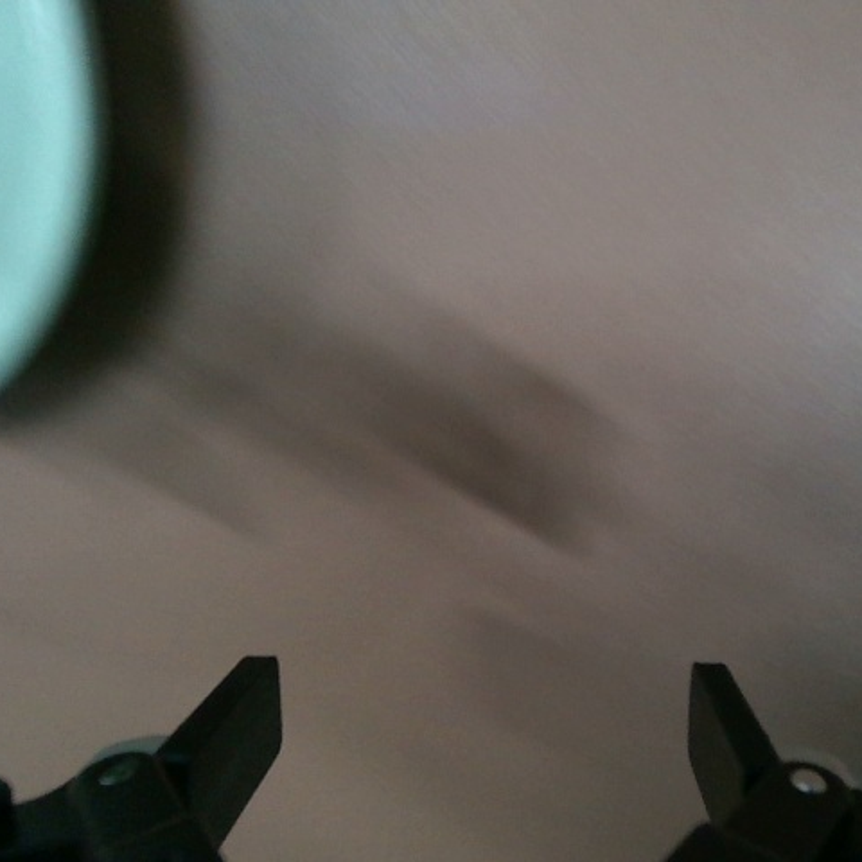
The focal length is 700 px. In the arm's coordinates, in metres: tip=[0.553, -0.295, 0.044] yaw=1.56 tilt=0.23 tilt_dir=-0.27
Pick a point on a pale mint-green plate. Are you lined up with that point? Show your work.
Pale mint-green plate: pixel (51, 70)
Going straight down, the gripper lands at: (504, 596)
Offset right in the image ≈ -0.088 m
Offset up in the image ≈ 0.140 m
Image right, in the arm's axes = (cos(yaw), sin(yaw)) = (cos(1.56), sin(1.56)) = (0.011, 1.000)
Image up, in the arm's axes = (-sin(yaw), cos(yaw)) = (-1.000, 0.011)
Move = offset right · image right + offset up · image up = -0.088 · (0.011, 1.000) + 0.140 · (-1.000, 0.011) = (-0.141, -0.086) m
Target = tip + move = (0.553, -0.295) + (-0.141, -0.086) = (0.412, -0.381) m
Length of the move = √((-0.141)² + (-0.086)²) = 0.165 m
Lined up (within 0.02 m)? 0.165 ≥ 0.02, so no
